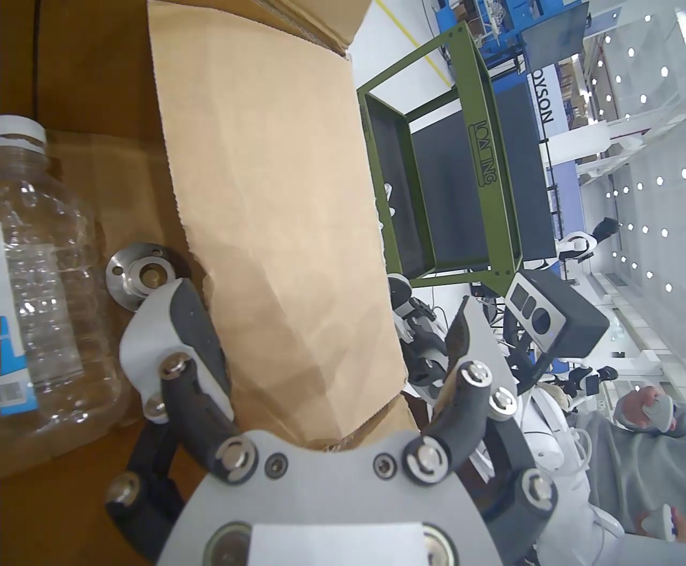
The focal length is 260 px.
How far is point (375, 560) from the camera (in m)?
0.04
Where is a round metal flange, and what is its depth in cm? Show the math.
Position in the image: (139, 268)
Edge pixels: (110, 294), (167, 248)
Span in pixels = sqrt((167 - 110)^2 + (294 - 248)^2) = 73 px
Physical span ≈ 5.3 cm
Depth = focal length * physical span / span in pixels = 260 * 5.3 / 73 = 18.9 cm
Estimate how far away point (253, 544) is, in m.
0.04
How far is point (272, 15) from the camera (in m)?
0.12
